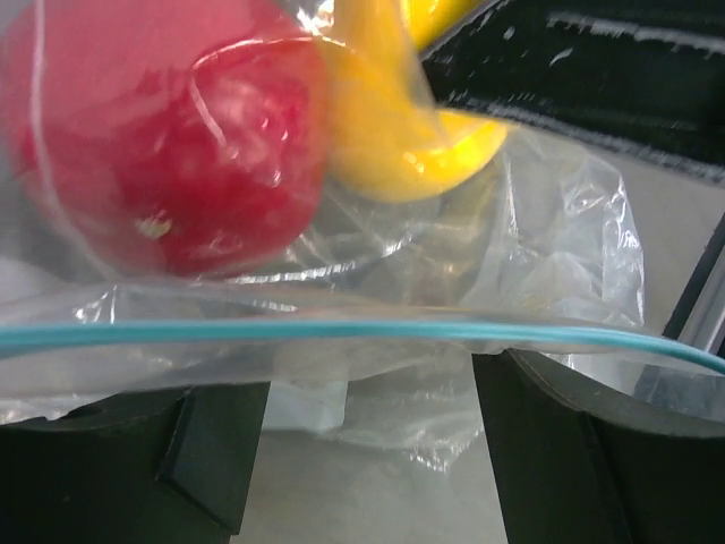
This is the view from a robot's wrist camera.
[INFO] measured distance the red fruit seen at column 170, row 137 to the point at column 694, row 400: 32 cm
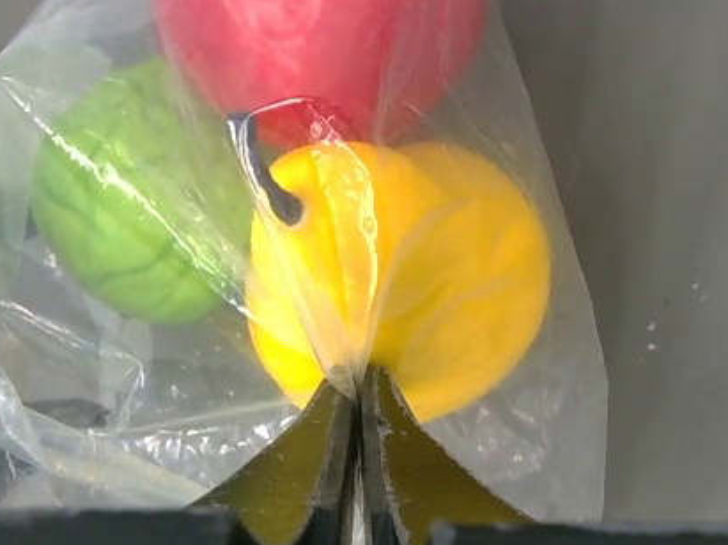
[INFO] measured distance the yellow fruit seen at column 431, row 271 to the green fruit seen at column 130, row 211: 9 cm
